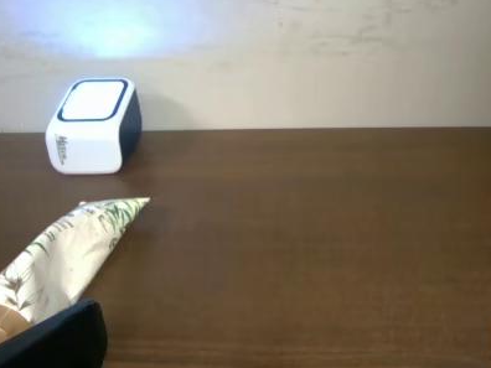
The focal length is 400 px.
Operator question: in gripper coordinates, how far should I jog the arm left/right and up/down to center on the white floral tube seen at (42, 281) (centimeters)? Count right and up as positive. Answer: -18.2, -11.4
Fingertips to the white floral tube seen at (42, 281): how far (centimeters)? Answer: 26.4
